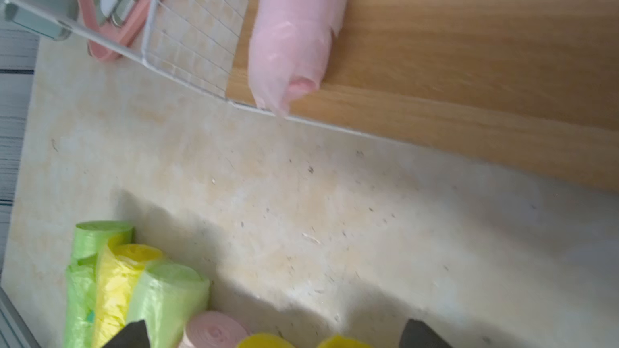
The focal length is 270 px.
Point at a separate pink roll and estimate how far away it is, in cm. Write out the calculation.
Position in the image: (302, 3)
Edge pixels: (259, 3), (341, 20)
Span in pixels = sqrt((341 - 259)**2 + (20 - 3)**2) = 84 px
Real span ~ 4.4 cm
Depth = focal length * real span / span in pixels = 270 * 4.4 / 84 = 14.1 cm
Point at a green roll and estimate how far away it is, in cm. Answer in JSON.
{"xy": [92, 234], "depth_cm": 25.1}
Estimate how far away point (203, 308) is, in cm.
20.4
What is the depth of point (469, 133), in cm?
13.2
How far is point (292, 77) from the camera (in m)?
0.14
